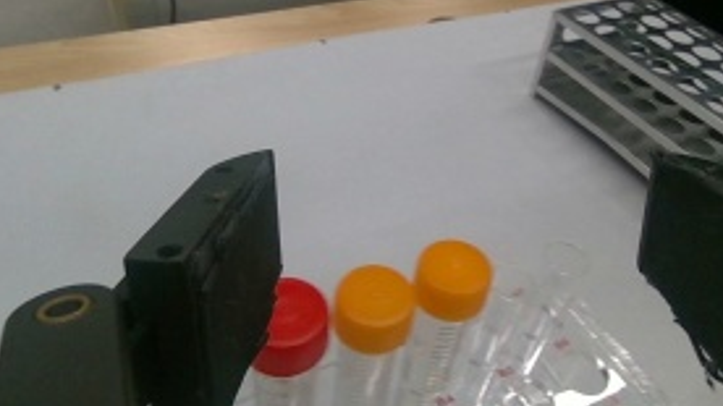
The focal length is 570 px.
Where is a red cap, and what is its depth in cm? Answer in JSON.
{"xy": [289, 357], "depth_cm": 12.4}
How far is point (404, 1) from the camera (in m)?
0.602
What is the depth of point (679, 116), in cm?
36.6
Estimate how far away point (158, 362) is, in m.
0.069
